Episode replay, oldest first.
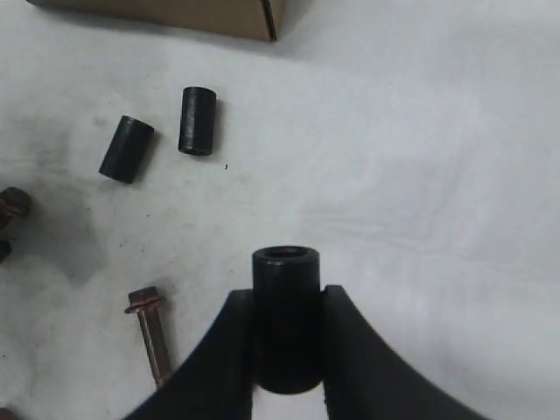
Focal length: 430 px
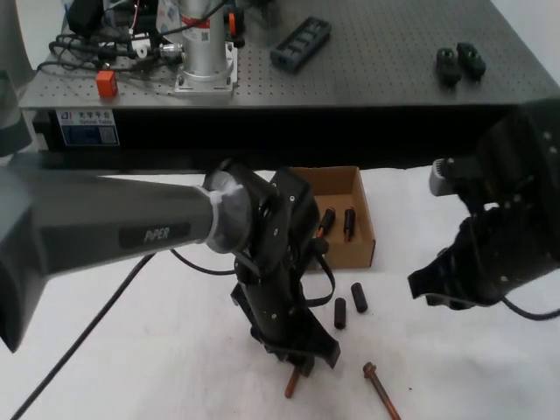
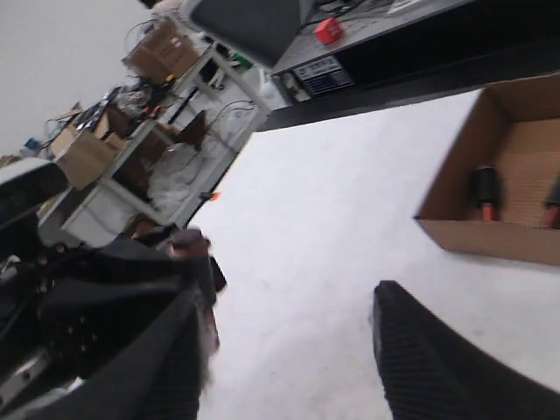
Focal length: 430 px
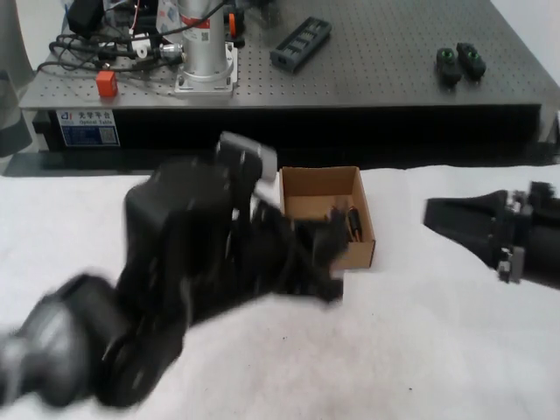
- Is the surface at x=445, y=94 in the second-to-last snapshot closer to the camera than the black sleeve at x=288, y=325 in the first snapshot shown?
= No.
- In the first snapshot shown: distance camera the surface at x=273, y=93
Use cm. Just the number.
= 23.9
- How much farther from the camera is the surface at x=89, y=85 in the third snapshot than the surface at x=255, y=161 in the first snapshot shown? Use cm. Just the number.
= 308.4
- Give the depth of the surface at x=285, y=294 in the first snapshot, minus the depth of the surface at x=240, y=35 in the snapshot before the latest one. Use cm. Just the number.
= -112.0
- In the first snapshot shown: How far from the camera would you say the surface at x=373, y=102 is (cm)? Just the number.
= 23.5
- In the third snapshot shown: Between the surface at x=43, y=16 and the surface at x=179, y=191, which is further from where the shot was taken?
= surface at x=43, y=16
